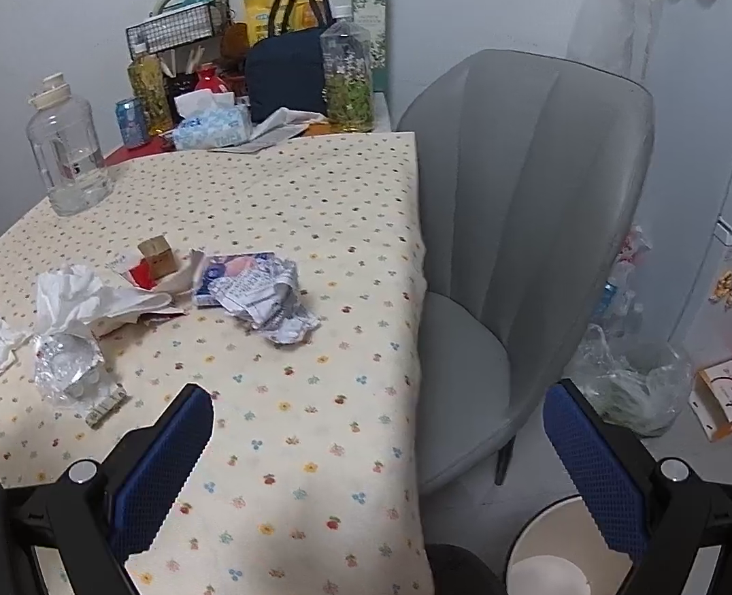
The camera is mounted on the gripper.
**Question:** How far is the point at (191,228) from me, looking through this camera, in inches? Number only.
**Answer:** 18.4

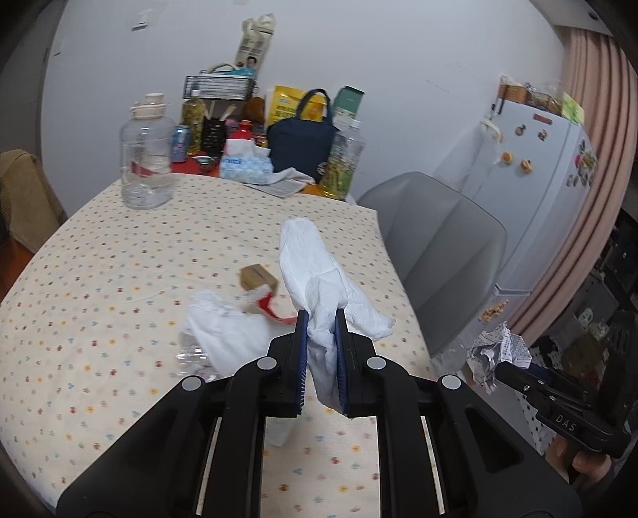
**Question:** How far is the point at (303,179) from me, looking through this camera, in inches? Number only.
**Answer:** 27.9

